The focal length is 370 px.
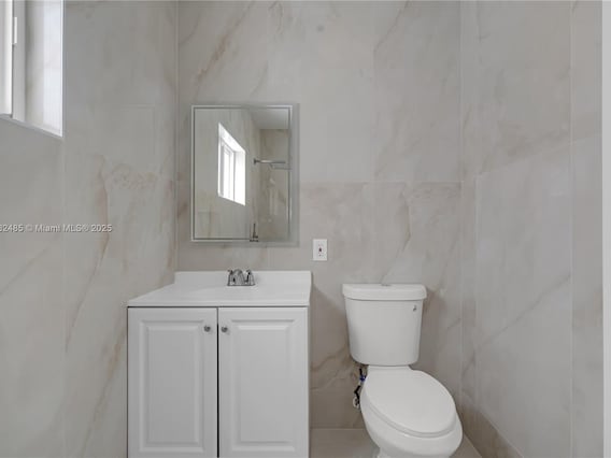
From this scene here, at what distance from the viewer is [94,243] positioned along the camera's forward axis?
1237 mm

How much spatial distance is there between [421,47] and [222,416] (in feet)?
6.46

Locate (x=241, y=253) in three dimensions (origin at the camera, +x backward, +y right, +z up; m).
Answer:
(-1.97, -0.33, -0.13)

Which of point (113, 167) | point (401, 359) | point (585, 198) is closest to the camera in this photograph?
point (585, 198)

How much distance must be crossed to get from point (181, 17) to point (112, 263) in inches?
54.1

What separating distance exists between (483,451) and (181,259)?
1708 mm

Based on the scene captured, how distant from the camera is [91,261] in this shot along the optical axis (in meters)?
1.22

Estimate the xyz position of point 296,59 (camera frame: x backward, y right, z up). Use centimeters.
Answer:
(-194, -5, 88)

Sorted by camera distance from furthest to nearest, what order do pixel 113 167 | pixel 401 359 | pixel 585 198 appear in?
1. pixel 401 359
2. pixel 113 167
3. pixel 585 198

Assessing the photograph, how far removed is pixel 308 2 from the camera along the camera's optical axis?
6.35 feet

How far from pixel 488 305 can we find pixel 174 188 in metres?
1.62

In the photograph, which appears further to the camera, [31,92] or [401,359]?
[401,359]

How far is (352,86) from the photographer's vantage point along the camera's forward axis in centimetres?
193

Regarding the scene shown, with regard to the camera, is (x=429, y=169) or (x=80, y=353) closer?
(x=80, y=353)

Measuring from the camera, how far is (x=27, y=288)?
0.95m

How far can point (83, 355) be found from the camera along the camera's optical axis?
46.4 inches

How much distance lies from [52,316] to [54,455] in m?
0.39

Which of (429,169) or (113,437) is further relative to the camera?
(429,169)

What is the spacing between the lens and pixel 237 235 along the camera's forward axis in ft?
6.41

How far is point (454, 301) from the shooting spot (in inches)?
75.3

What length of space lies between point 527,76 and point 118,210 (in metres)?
1.55

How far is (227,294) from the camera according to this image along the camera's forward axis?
1636 millimetres

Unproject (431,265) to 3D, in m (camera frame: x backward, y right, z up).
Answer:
(-1.92, 0.66, -0.19)
